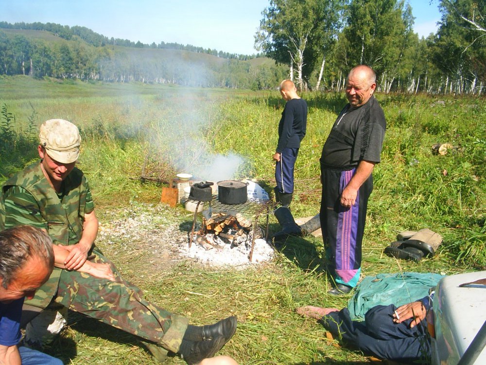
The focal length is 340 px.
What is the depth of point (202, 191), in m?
4.145
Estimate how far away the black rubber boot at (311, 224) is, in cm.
466.8
